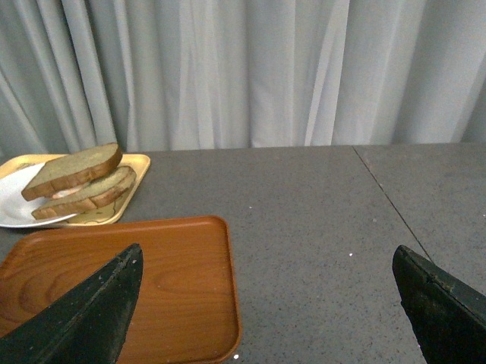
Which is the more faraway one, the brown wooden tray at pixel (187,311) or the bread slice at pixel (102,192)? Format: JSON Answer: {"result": "bread slice"}
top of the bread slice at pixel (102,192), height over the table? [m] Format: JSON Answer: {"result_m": 0.063}
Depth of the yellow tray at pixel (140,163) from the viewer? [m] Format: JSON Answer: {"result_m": 0.636}
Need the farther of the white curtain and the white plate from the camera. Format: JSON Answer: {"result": "white curtain"}
